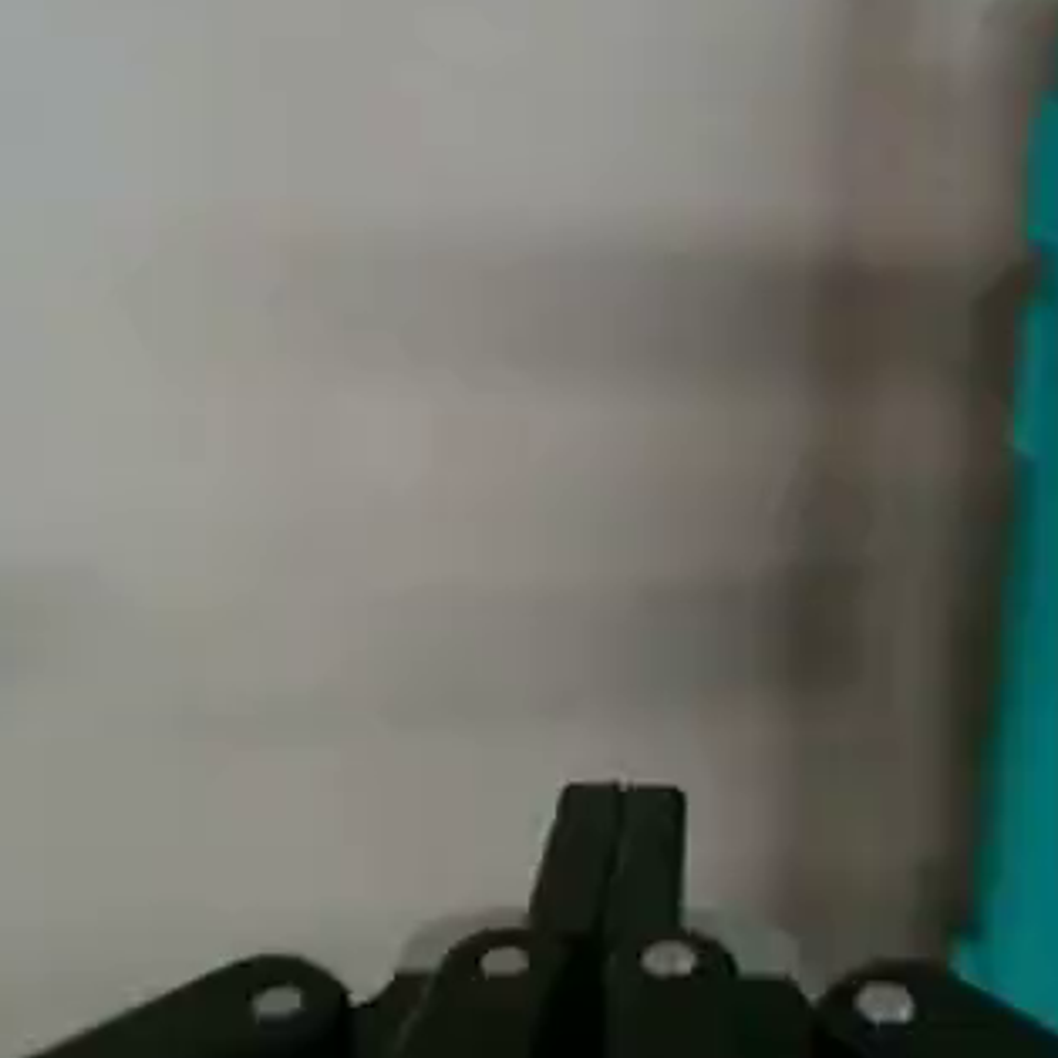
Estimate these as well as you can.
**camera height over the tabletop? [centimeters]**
28.3 centimeters.

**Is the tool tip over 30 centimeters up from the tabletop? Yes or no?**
No.

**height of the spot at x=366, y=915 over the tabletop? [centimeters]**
0.0 centimeters.

